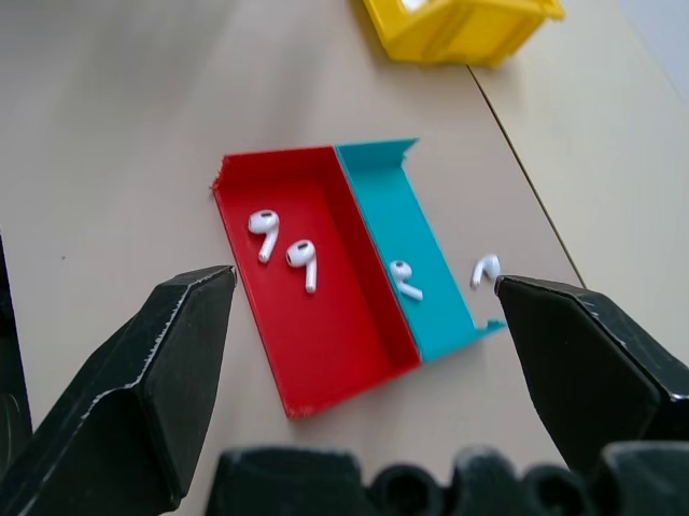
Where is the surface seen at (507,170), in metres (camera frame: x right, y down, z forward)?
(0.153, -0.079, 0.389)

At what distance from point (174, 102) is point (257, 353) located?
172 millimetres

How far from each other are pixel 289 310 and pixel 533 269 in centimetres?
21.2

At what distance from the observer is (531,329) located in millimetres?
88

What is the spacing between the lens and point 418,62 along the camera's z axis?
1.322ft

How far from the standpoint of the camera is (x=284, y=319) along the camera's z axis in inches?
9.63

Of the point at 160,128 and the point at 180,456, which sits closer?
the point at 180,456

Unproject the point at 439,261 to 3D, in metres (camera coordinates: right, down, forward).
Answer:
(0.072, 0.003, 0.307)

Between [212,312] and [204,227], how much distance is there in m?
0.177

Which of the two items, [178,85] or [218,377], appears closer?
[218,377]

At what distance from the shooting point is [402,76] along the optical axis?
0.384 metres

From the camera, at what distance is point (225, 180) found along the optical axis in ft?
0.835

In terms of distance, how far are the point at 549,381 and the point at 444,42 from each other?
0.366 m

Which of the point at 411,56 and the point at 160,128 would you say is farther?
the point at 411,56

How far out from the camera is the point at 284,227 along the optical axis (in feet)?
0.882

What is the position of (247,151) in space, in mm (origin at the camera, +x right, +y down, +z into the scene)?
(-62, -71, 284)

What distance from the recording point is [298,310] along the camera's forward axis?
0.250 meters

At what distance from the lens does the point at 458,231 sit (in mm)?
329

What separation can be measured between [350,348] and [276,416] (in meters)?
0.058

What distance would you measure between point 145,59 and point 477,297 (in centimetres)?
28.1

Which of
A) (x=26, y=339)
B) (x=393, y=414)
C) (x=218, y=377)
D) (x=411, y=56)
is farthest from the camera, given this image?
(x=411, y=56)

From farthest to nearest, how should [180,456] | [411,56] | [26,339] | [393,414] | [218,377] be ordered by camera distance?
[411,56], [393,414], [26,339], [218,377], [180,456]

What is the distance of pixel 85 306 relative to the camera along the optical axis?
21.0 cm
